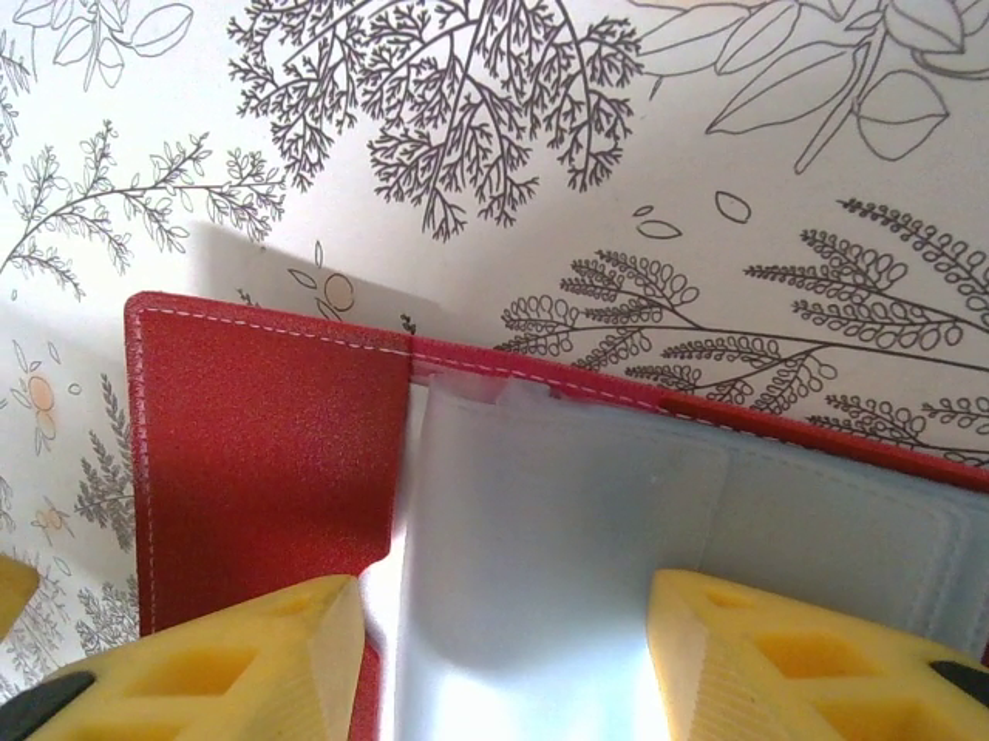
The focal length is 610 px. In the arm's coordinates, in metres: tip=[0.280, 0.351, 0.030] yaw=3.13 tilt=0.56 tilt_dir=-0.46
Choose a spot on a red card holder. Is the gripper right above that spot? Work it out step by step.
Red card holder: at (269, 412)
Where the gripper would land: (523, 582)
Error right in the picture ≈ -0.050 m
Error up in the picture ≈ 0.023 m
Picture right, in the arm's axes = (cos(yaw), sin(yaw)) = (cos(3.13), sin(3.13)) = (-1.000, 0.012)
Picture up, in the arm's axes = (-sin(yaw), cos(yaw)) = (-0.012, -1.000)
Move = error right × picture right + error up × picture up = -0.050 × (-1.000, 0.012) + 0.023 × (-0.012, -1.000) = (0.050, -0.024) m
New position = tip + move = (0.280, 0.351) + (0.050, -0.024) = (0.330, 0.327) m
Distance to move = √(0.050² + (-0.024)²) = 0.055 m
Lined up (within 0.02 m)? 0.055 ≥ 0.02, so no
